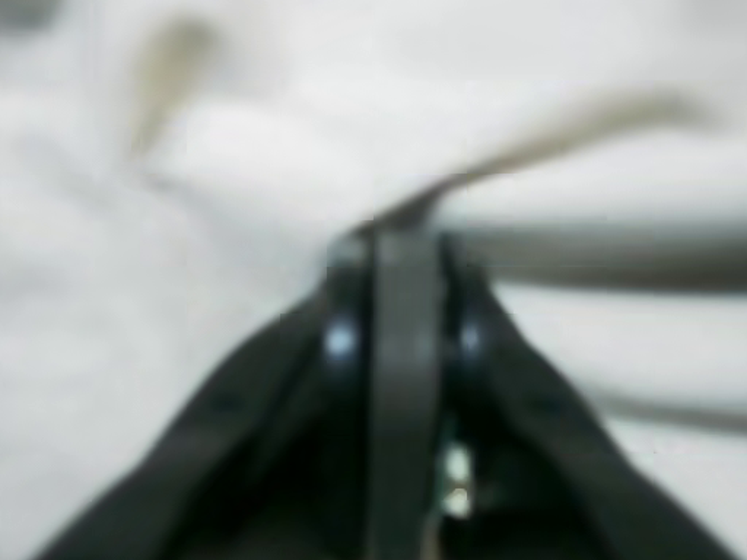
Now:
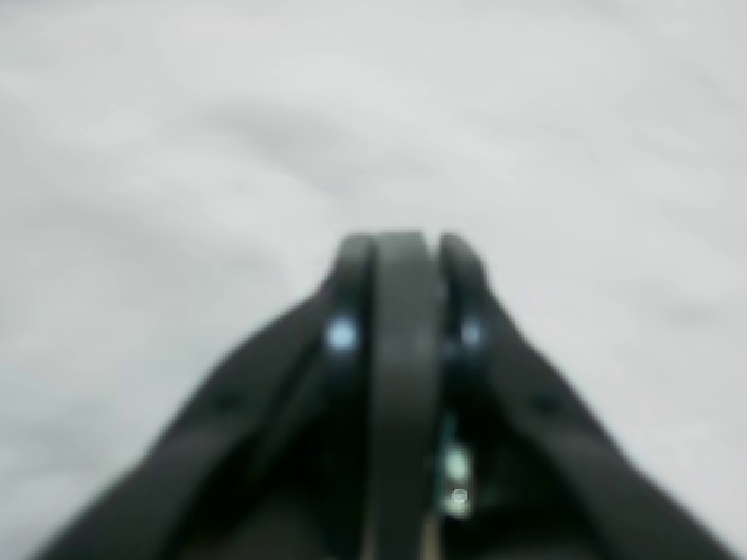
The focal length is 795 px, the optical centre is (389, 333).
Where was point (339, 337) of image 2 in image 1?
on the gripper
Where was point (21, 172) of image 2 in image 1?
out of view
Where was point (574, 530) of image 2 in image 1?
on the gripper
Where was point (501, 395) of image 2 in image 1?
on the gripper
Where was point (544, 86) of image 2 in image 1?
out of view
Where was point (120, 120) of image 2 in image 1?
out of view
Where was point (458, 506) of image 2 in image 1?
on the gripper
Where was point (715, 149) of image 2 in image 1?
out of view
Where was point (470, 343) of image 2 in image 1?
on the gripper
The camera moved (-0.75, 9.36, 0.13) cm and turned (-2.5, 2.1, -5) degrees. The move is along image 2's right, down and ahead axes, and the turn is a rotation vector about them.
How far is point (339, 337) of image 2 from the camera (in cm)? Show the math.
In image 1: it moves with the camera, so can't triangulate
Depth by eye ≈ 9.7 cm
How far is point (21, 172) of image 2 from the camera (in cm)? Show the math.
In image 1: out of view, so can't triangulate
Depth by eye ≈ 13.7 cm
